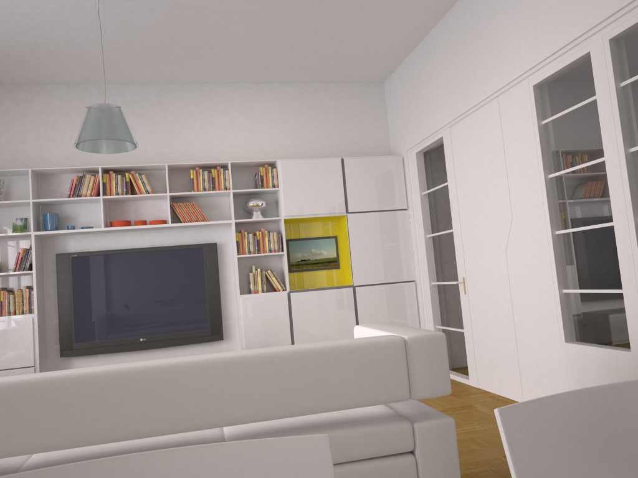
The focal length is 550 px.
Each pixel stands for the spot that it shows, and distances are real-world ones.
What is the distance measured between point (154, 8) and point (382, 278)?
3589 millimetres

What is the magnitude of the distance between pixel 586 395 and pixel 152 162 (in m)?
5.98

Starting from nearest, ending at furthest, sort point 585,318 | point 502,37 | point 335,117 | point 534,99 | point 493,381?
point 585,318 → point 534,99 → point 502,37 → point 493,381 → point 335,117

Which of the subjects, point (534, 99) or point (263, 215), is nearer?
point (534, 99)

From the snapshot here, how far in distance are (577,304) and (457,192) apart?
177cm

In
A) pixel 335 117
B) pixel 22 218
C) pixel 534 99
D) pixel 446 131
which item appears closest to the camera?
pixel 534 99

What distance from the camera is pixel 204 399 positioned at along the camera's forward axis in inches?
81.6

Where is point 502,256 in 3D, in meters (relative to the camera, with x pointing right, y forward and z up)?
(1.51, 4.53, -0.24)

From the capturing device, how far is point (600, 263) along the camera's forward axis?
3.50 metres

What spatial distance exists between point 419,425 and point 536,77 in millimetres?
2783

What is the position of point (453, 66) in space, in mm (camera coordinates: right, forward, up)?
(1252, 5150, 1498)

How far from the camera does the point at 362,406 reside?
221 centimetres

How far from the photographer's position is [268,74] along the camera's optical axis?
6.34 metres

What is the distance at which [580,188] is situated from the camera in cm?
364

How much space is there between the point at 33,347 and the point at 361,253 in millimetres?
3502

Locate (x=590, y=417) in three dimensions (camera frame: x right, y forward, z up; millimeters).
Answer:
(382, 776, -268)

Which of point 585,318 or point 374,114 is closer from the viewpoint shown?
point 585,318

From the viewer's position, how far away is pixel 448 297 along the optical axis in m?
6.24

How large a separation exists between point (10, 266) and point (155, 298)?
1.50 metres

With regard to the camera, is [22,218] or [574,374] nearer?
[574,374]

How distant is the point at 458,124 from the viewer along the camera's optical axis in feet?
16.8

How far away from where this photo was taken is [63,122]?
19.9 feet

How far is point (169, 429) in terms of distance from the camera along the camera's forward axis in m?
2.04
